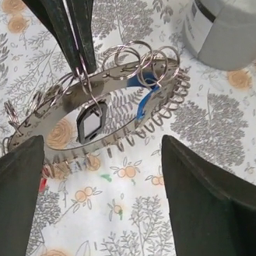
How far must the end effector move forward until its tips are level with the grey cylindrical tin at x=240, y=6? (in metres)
0.183 m

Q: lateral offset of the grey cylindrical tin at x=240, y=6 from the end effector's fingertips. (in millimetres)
134 mm right

